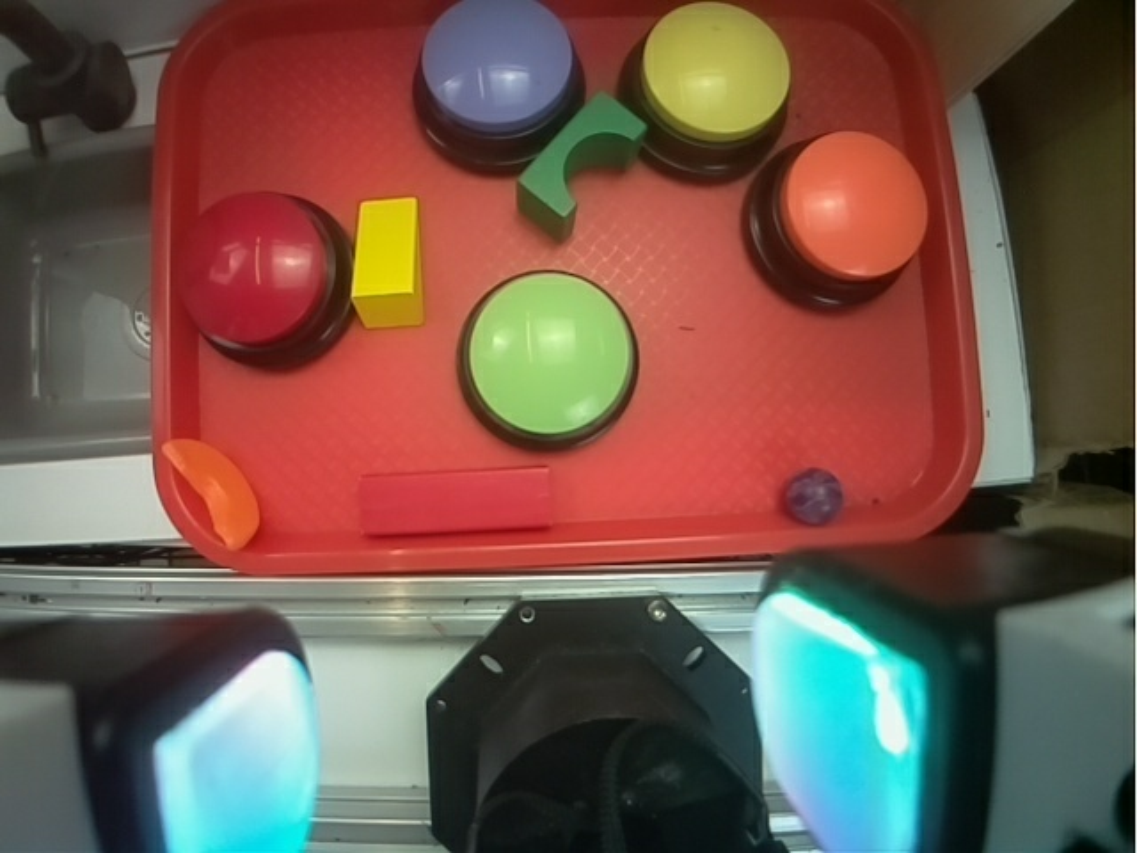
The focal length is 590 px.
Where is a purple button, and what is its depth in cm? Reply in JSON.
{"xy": [500, 68], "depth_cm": 26.5}
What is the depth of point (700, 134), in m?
0.271
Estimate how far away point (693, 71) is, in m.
0.266
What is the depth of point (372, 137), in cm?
30.0
